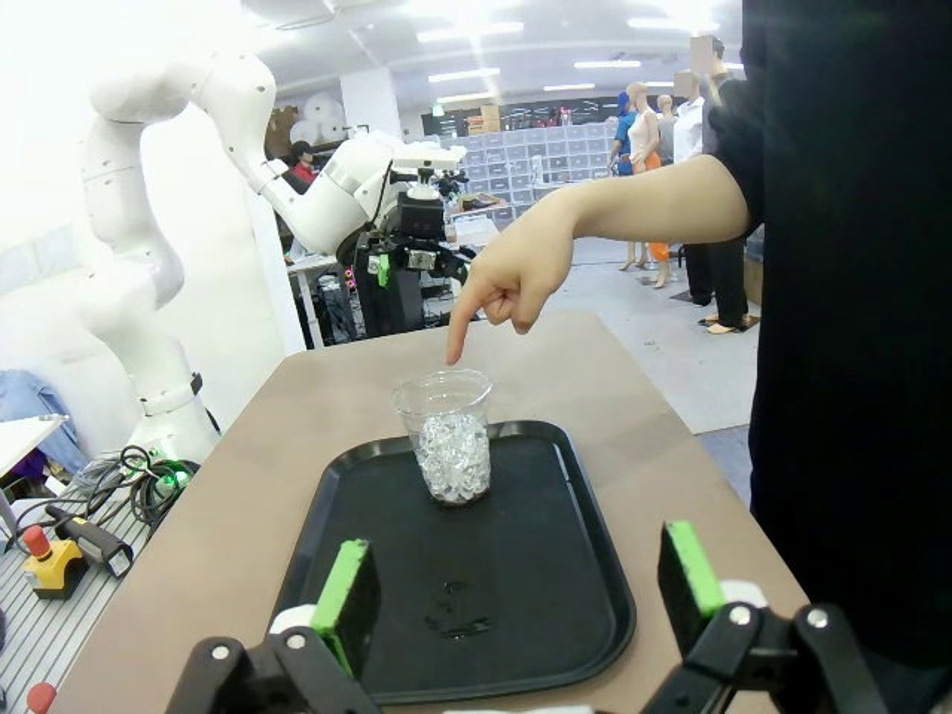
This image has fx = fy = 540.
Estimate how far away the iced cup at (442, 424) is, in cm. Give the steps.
Physical size ≈ 11.4 cm
Edges: (442, 372), (442, 502)
Size in pixels = 502 - 372 = 130 px
Depth = focal length × physical size / size in pixels = 540 × 11.4 / 130 = 47.4 cm
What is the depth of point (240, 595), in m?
0.40
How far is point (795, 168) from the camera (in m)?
0.33
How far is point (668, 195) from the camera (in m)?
0.45
